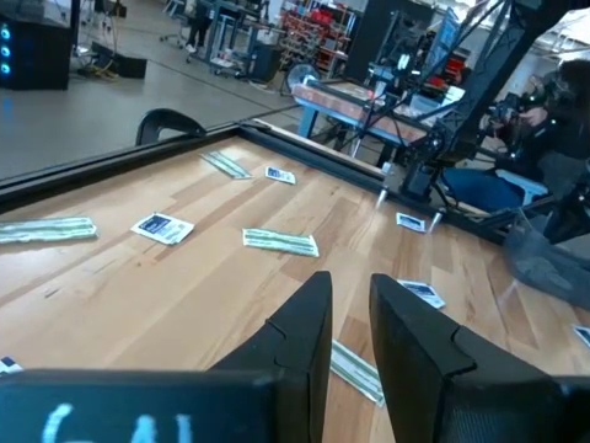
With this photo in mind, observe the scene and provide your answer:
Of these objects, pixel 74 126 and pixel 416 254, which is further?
pixel 74 126

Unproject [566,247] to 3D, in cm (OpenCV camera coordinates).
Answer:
(47.4, 4.6, 66.1)

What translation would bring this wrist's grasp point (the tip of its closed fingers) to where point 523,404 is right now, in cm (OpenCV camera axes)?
(0.7, 0.0, -6.7)

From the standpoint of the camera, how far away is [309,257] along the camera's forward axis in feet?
1.53

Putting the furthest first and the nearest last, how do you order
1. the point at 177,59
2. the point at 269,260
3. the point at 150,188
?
the point at 177,59
the point at 150,188
the point at 269,260

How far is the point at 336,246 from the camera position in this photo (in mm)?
516

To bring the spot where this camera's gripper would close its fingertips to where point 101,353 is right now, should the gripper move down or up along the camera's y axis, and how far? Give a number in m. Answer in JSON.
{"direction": "down", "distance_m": 0.070}

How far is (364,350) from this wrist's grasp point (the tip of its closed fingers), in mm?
265

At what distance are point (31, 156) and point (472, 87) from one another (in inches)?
105.86

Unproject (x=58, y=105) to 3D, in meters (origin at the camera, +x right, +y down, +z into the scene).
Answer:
(-1.937, -0.954, 3.388)

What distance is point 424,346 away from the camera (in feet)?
0.22

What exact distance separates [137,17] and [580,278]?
5.60 metres

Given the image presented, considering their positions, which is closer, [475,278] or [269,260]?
[269,260]

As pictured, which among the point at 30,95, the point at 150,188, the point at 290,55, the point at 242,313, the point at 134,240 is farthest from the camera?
the point at 290,55

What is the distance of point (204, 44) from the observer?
479.1 centimetres

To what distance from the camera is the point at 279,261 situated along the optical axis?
0.44m

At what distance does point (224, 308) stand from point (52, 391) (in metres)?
0.32

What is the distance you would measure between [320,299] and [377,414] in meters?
0.25

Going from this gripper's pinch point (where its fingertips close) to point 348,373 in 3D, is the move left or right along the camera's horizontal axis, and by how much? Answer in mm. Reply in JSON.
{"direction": "right", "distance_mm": 26}

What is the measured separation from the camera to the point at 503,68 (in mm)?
591

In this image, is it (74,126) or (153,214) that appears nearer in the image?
(153,214)

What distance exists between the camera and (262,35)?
434.0 centimetres

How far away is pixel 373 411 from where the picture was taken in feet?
0.96

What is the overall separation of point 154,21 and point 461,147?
209.55 inches

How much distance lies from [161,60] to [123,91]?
1134 millimetres

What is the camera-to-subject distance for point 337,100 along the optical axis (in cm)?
118.7

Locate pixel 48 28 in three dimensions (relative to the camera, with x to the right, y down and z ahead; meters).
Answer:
(-1.993, -1.560, 3.352)
